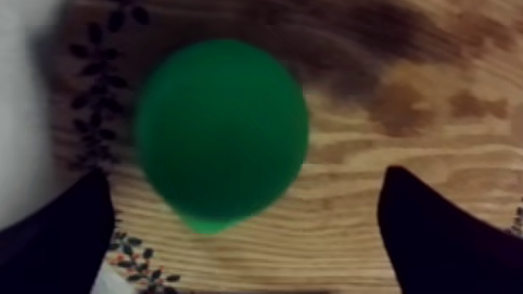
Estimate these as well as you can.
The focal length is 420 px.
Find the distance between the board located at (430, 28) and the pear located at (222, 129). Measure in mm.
111 millimeters
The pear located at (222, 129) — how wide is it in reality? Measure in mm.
60 millimeters
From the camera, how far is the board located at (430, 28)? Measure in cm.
18.1 centimeters
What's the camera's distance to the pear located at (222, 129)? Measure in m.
0.129 meters
